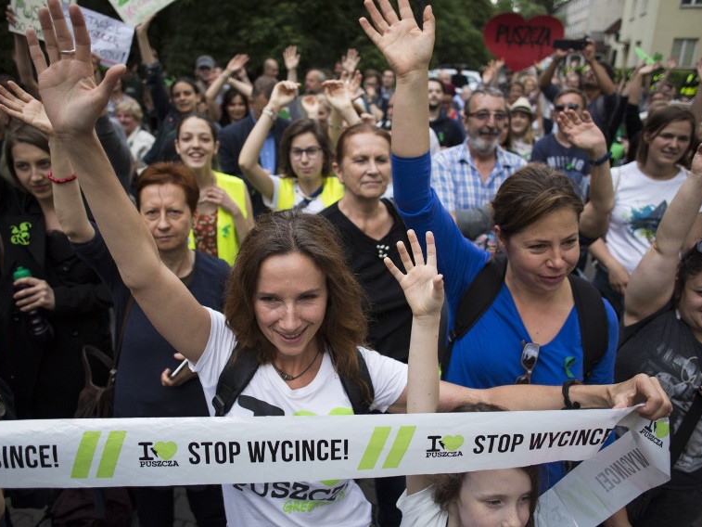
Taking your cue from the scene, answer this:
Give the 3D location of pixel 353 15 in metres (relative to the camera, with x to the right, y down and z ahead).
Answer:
(0.09, -8.61, 19.09)

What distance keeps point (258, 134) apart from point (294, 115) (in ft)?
8.78

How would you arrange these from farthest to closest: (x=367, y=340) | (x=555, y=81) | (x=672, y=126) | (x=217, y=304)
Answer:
1. (x=555, y=81)
2. (x=672, y=126)
3. (x=367, y=340)
4. (x=217, y=304)

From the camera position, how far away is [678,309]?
242 centimetres

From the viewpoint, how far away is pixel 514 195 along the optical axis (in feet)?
6.46

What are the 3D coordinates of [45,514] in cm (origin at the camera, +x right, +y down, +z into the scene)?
(-163, 134, 289)

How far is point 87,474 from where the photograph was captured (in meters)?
1.54

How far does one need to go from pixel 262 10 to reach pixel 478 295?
59.5 ft

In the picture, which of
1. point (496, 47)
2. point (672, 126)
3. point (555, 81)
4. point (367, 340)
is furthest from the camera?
point (555, 81)

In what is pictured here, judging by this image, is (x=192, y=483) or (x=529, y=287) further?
(x=529, y=287)

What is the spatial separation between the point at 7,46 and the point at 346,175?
7.11m

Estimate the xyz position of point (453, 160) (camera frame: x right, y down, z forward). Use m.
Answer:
(0.77, -0.76, 4.12)

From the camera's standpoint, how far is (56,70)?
1.39 meters

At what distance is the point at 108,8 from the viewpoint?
1474 centimetres

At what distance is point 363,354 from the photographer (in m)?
1.89

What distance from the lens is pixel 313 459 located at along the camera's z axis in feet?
5.19

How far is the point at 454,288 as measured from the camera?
214 cm

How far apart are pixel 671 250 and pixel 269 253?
5.40 feet

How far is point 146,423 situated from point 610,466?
4.93ft

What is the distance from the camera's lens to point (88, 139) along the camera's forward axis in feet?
4.65

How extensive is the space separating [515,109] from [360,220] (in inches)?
186

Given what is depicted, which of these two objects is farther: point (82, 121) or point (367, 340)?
point (367, 340)

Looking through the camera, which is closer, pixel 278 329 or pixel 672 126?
pixel 278 329
